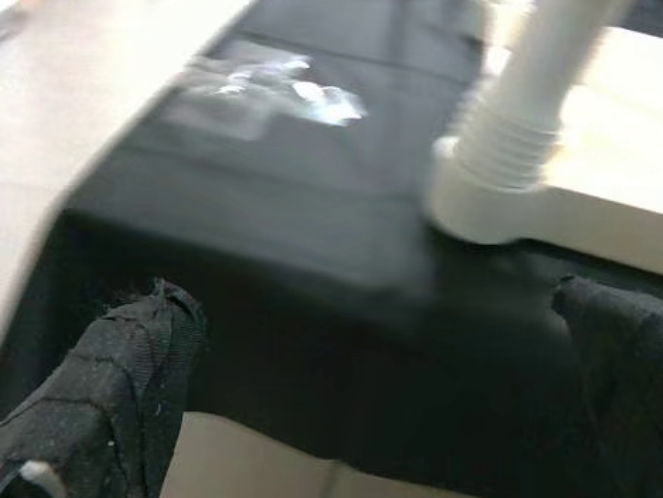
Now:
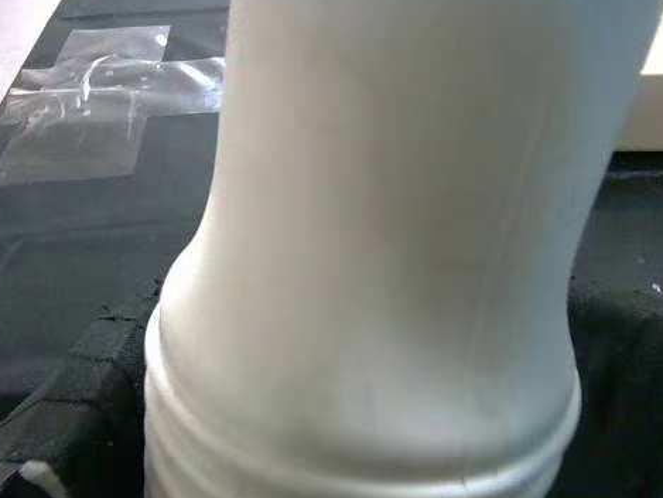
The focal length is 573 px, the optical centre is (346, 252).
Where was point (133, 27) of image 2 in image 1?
[283, 50]
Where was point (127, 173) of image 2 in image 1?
[253, 140]
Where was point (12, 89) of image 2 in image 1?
[189, 66]
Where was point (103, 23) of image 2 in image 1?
[262, 41]
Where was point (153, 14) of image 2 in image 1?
[298, 45]
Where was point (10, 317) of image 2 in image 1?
[163, 196]
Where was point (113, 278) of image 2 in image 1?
[230, 196]
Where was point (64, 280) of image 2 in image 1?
[199, 187]
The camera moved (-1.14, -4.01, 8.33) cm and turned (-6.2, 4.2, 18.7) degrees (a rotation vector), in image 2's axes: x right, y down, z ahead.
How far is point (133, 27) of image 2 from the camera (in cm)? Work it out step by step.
Match in image 1: (283, 50)
Lens distortion: small
Without the rotation = (283, 50) rotated by (6.2, -4.2, -18.7) degrees = (161, 15)
Disparity in x = 161 - 133 = 28 px
Pixels from centre = 161 - 346 = -185 px
Depth = (focal length * move right - pixels from centre * move ahead) / disparity = (573 * (-1.14) - (-185) * 8.33) / 28 = (-653.22 - (-1541.05)) / 28 = 887.83 / 28 = 31.7 cm
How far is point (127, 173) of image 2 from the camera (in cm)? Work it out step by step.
Match in image 1: (253, 140)
Lens distortion: small
Without the rotation = (253, 140) rotated by (6.2, -4.2, -18.7) degrees = (164, 117)
Disparity in y = 117 - 173 = -56 px
Pixels from centre = 117 - 252 = -135 px
Depth = (focal length * move down - pixels from centre * move ahead) / disparity = (573 * (-4.01) - (-135) * 8.33) / (-56) = (-2297.73 - (-1124.55)) / (-56) = -1173.18 / (-56) = 20.9 cm
